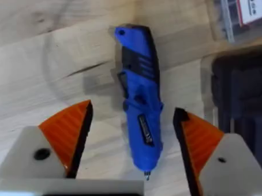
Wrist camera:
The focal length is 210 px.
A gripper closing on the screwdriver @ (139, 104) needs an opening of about 5.0 centimetres.
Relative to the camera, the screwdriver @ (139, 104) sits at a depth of 27.2 centimetres.
